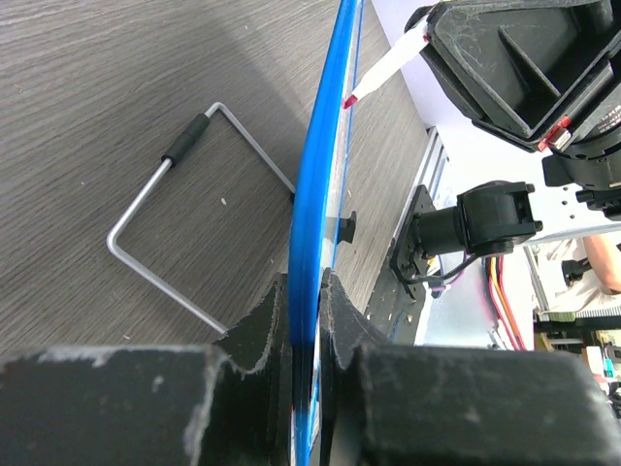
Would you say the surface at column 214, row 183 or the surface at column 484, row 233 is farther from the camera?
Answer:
Looks like the surface at column 484, row 233.
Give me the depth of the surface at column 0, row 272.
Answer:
Approximately 162 mm.
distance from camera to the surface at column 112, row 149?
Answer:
213 mm, roughly.
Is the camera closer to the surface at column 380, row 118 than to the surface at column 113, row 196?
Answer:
No.
